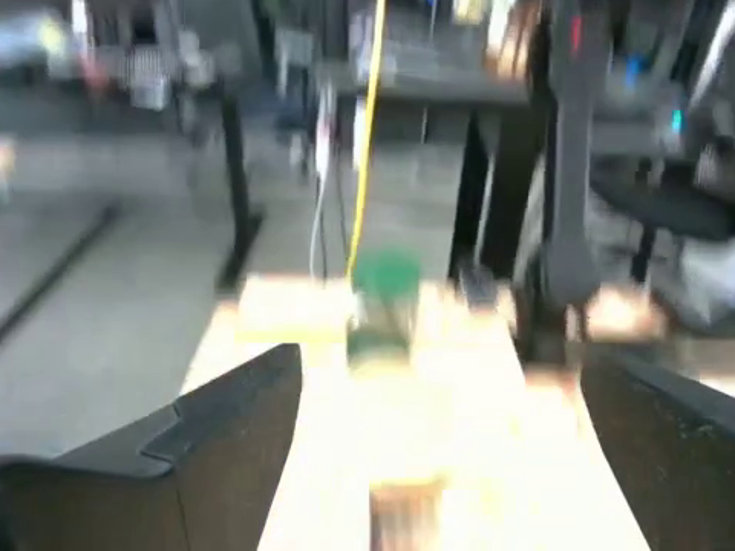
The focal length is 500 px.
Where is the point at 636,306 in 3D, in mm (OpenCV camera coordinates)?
(405, 47, 728)

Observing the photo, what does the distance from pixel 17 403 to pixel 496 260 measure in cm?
139.8

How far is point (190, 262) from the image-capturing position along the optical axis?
210.3 cm

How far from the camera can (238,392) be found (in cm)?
7.8

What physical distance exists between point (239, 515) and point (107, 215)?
2686 millimetres

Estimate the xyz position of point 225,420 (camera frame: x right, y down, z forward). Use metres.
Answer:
(-0.020, 0.020, 0.070)

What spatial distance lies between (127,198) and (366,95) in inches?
85.21

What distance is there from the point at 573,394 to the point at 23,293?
2006 mm

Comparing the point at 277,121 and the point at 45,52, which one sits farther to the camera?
the point at 277,121

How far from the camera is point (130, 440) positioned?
0.210ft

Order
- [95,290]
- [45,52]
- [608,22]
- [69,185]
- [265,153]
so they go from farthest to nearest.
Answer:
[265,153] > [69,185] > [95,290] > [45,52] > [608,22]

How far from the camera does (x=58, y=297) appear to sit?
1.866m

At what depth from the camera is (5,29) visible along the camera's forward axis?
1894mm

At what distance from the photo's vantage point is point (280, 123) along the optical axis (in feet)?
9.363

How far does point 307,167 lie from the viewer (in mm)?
3045

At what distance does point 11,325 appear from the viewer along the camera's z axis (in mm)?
1733

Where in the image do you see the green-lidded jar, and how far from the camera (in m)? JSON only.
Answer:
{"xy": [385, 306], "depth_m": 0.302}

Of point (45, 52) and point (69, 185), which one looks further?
point (69, 185)
